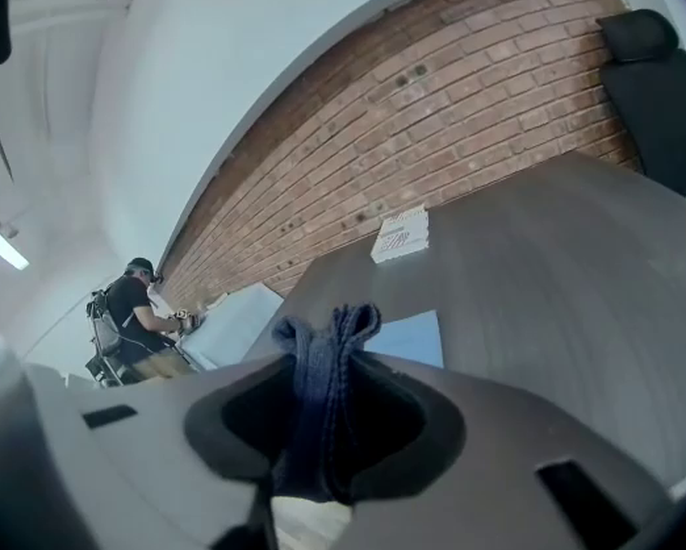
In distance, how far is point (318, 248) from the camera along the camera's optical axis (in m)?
0.96

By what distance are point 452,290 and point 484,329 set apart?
0.360 feet

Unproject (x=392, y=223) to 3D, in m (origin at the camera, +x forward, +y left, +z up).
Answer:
(0.704, -0.183, 0.188)

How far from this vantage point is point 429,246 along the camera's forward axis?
20.45 inches

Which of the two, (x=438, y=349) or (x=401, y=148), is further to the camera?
(x=401, y=148)

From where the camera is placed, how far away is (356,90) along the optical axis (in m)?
0.50

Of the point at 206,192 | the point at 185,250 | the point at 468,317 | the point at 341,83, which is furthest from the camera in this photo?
the point at 185,250

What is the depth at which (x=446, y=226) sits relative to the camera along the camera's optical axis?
1.774 feet

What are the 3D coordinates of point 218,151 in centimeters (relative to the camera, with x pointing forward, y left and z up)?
(64.0, 51.4, 50.8)

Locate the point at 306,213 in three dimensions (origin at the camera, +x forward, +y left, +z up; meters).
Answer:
(0.865, 0.164, 0.279)

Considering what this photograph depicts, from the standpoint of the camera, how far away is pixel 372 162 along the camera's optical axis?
64.8 cm

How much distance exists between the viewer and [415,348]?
30.8 cm

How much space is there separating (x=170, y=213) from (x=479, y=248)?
1.60 m

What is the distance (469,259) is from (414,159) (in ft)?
1.37

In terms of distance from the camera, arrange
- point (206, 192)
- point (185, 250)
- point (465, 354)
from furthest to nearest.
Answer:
1. point (185, 250)
2. point (206, 192)
3. point (465, 354)

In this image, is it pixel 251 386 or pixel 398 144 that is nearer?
pixel 251 386

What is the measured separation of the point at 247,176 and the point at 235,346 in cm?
92.6

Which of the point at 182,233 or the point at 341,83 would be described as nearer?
the point at 341,83

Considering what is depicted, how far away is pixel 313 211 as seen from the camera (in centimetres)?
84.7

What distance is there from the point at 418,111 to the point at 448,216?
35.5cm

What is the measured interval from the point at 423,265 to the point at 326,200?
1.673 feet

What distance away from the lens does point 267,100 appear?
20.34 inches

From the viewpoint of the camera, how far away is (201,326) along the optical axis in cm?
122.1
